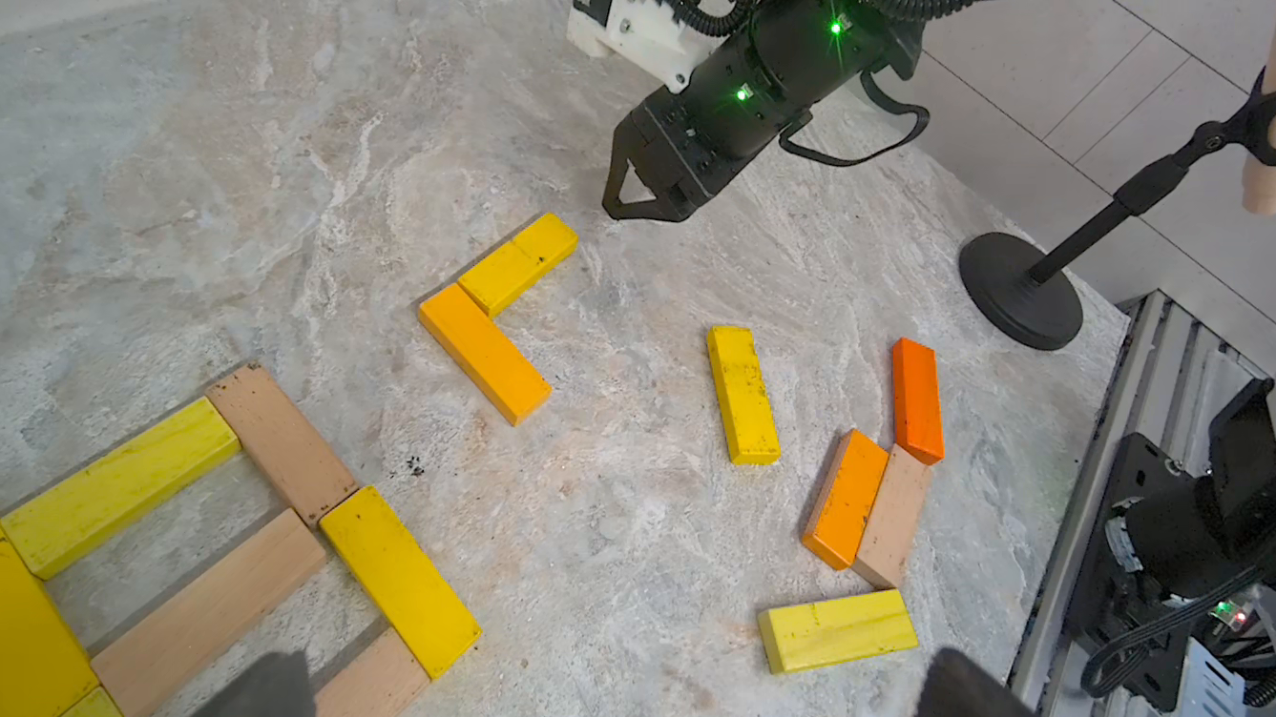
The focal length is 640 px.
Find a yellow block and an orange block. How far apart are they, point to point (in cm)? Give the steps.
Yellow block: pixel (63, 524), depth ~ 27.9 cm
Orange block: pixel (852, 481), depth ~ 40.6 cm
Difference in the image plane ~ 39.2 cm
Depth difference = 40.6 - 27.9 = 12.7 cm
Total distance = sqrt(difference in the image plane**2 + depth difference**2) = sqrt(39.2**2 + 12.7**2) = 41.2 cm
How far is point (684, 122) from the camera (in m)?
0.375
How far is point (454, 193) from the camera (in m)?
0.452
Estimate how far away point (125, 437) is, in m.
0.314
